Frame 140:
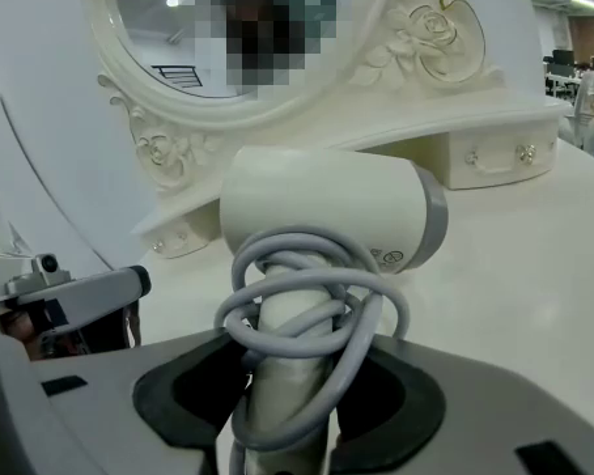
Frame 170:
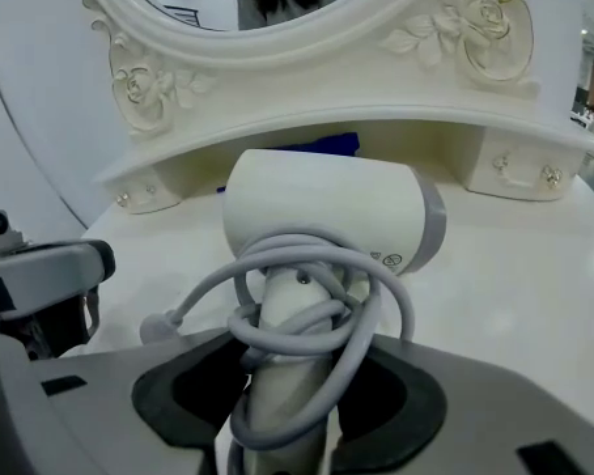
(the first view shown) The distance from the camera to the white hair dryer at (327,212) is 9.3 cm.
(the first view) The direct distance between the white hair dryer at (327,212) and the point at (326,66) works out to 25.4 cm.
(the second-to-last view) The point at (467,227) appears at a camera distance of 16.2 cm.
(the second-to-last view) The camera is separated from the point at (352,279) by 8.1 cm.
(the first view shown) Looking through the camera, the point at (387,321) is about 14.3 cm away.
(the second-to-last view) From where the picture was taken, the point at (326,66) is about 21.6 cm away.
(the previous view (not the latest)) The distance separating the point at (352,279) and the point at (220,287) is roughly 21.2 cm.
